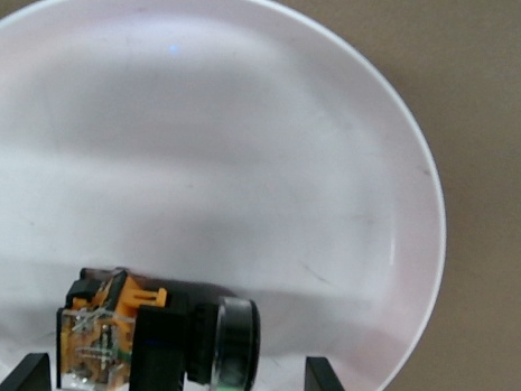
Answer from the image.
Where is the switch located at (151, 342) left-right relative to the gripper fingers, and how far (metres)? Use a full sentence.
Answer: I need to move sideways to line up with the switch located at (151, 342), and the move is 0.008m to the left.
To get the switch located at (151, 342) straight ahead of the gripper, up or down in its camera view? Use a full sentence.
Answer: To aim directly at the switch located at (151, 342), the end effector must shift, in its own camera frame, up.
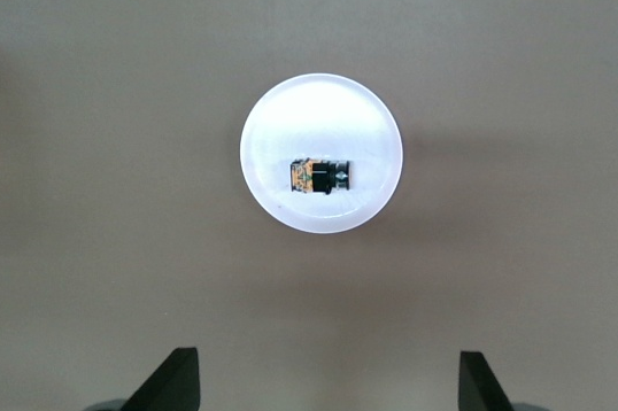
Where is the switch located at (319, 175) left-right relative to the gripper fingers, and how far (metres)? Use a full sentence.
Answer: I need to move sideways to line up with the switch located at (319, 175), and the move is 0.034m to the left.
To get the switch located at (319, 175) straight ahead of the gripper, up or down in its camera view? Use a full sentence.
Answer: To aim directly at the switch located at (319, 175), the end effector must shift, in its own camera frame, up.
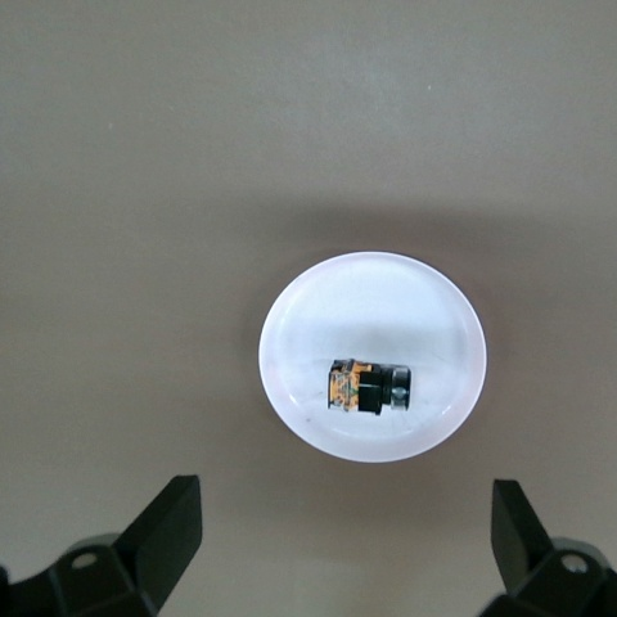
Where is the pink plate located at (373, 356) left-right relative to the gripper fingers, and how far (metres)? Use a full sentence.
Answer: I need to move sideways to line up with the pink plate located at (373, 356), and the move is 0.005m to the right.
